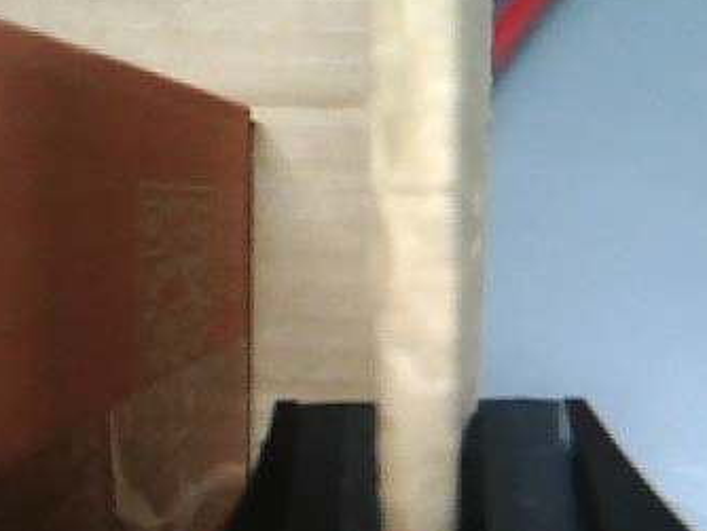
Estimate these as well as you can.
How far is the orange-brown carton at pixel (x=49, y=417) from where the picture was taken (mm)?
152 mm
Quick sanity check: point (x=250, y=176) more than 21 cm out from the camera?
yep
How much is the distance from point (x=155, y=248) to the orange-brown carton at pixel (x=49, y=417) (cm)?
5.7 cm
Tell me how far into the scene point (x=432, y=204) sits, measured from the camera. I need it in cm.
9.7 cm
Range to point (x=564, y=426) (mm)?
110 mm
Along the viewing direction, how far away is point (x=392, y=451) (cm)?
9.8 cm
